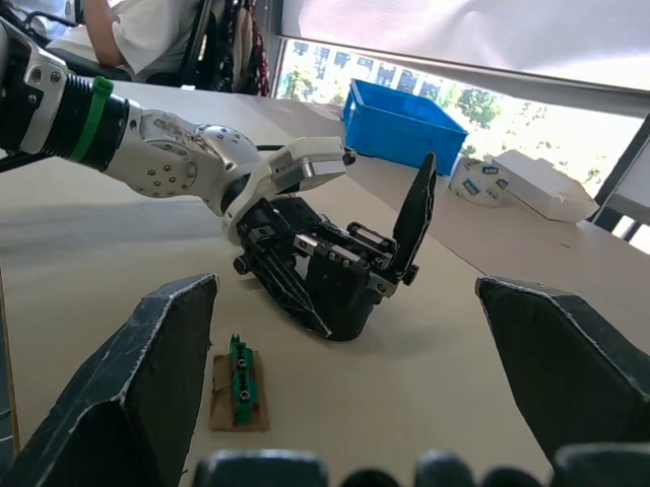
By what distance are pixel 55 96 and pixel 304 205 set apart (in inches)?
6.65

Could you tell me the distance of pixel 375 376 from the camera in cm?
24.0

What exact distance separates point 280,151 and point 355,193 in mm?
251

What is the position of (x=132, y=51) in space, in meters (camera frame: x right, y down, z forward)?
(-0.532, -0.519, 1.073)

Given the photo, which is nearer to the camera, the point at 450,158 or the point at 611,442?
the point at 611,442

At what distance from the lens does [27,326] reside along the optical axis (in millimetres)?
218

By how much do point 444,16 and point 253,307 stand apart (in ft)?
3.080

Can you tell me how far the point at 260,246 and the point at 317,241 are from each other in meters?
0.042

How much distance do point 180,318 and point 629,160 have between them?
0.798 m

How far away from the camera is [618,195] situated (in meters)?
0.664

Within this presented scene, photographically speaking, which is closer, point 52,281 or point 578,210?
point 52,281

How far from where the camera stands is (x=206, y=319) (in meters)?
0.094

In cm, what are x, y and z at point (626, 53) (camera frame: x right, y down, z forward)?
(56.5, -35.2, 73.4)

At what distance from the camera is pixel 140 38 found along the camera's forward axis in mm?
1070

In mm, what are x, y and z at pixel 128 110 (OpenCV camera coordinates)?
(-135, -89, 267)

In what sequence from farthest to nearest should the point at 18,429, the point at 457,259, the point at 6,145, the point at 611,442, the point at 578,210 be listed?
the point at 578,210, the point at 457,259, the point at 6,145, the point at 18,429, the point at 611,442

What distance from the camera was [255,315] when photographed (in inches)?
10.41

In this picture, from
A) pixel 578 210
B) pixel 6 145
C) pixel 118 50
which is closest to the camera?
pixel 6 145

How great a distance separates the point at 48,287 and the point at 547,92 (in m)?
0.964

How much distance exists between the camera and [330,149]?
25.7cm

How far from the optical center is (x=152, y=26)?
1.074 metres

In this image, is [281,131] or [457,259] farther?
[281,131]

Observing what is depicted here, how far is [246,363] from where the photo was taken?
0.223 metres
